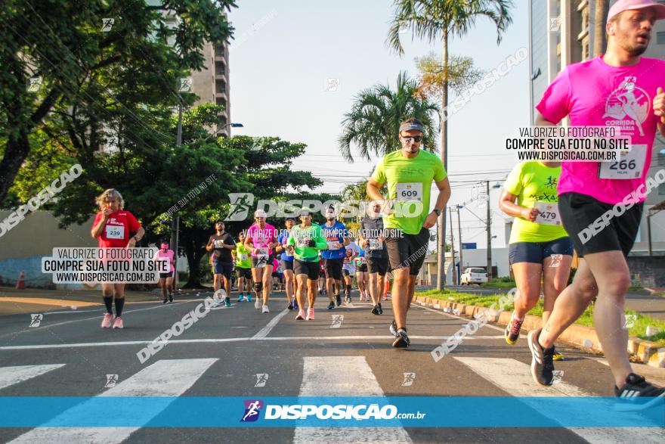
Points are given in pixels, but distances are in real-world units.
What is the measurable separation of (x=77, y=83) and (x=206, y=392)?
16871 mm

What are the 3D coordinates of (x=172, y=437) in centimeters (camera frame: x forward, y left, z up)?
(347, 85, -114)

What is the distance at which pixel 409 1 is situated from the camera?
68.7ft

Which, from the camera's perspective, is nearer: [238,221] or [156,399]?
[156,399]

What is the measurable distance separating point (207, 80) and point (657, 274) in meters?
57.6

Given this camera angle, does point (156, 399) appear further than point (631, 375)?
Yes

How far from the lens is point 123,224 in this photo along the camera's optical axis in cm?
995

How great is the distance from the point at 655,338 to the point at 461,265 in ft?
216

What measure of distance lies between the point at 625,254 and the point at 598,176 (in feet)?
1.56

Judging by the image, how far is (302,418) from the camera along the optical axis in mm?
3838

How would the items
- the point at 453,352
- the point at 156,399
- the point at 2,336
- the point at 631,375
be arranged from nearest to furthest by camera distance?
the point at 631,375
the point at 156,399
the point at 453,352
the point at 2,336

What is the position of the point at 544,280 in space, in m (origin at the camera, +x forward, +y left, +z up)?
(6.44, -2.09, -0.57)

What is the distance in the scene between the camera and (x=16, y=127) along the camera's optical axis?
50.8 ft

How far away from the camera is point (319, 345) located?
7.29 meters

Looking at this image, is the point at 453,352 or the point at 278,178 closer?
the point at 453,352

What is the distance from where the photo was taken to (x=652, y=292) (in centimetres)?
2430

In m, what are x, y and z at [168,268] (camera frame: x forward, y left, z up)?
(20.11, 5.03, -1.42)

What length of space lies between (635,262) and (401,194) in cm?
3508

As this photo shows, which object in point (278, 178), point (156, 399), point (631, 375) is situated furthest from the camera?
point (278, 178)

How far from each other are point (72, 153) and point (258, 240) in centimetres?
1981

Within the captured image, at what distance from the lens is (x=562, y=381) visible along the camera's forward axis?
16.6ft

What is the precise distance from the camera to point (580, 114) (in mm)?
3801

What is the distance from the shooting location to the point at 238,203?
114 ft
